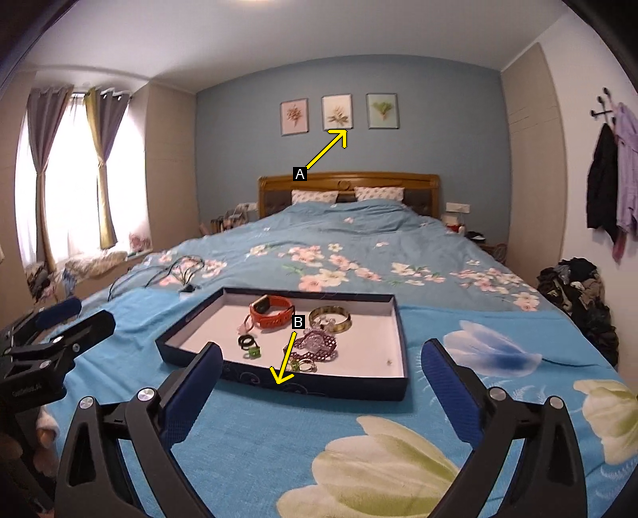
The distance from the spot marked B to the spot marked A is 243 centimetres.
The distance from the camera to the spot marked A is 210 centimetres.
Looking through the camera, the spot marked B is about 22 centimetres away.
